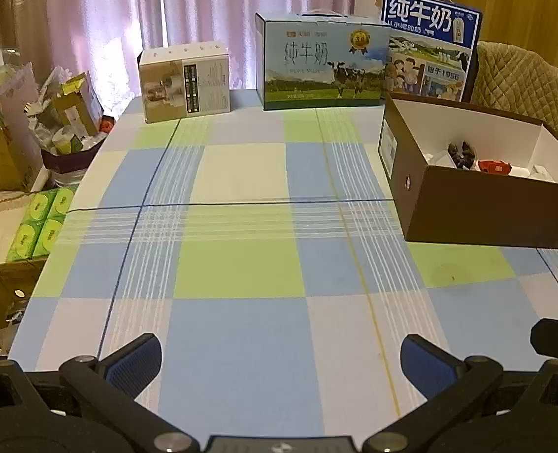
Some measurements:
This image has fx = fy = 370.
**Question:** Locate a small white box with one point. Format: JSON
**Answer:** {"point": [186, 80]}

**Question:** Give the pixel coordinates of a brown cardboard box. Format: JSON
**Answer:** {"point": [499, 211]}

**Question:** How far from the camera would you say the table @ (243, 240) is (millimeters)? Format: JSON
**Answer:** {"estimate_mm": 469}

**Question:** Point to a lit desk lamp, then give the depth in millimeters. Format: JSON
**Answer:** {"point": null, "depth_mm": null}

